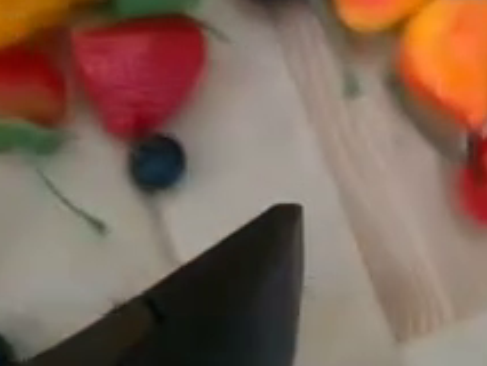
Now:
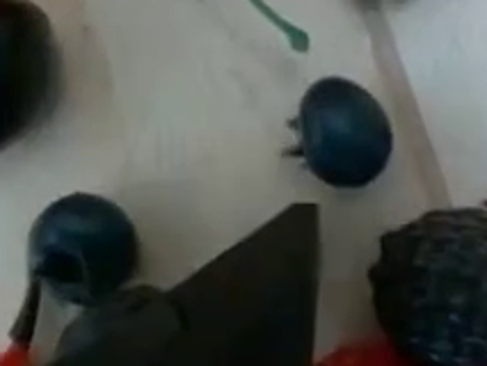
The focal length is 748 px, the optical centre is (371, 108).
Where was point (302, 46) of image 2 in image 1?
[104, 232]
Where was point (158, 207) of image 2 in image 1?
[20, 330]
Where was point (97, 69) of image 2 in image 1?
out of view
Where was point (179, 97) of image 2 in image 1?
[32, 260]
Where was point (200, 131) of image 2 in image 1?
[45, 281]
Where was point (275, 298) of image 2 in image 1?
on the gripper
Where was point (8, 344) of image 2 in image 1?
out of view
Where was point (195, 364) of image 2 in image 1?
on the gripper
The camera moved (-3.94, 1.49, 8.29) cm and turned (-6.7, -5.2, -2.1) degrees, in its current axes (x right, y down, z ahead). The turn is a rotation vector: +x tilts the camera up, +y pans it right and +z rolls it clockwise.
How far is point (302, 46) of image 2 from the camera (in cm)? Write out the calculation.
In image 1: (104, 232)
Lens distortion: small
Without the rotation = (104, 232) rotated by (6.7, 5.2, 2.1) degrees = (178, 133)
Parallax in x = 178 − 302 = -124 px
Pixels from centre = 178 − 371 = -193 px
Depth = (focal length × move right − pixels from centre × move ahead) ÷ parallax = (748 × (-3.94) − (-193) × 8.29) ÷ (-124) = (-2947.12 − (-1599.97)) ÷ (-124) = -1347.15 ÷ (-124) = 10.9 cm
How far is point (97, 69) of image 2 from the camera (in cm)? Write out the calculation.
In image 1: out of view, so can't triangulate
Depth ≈ 11.5 cm
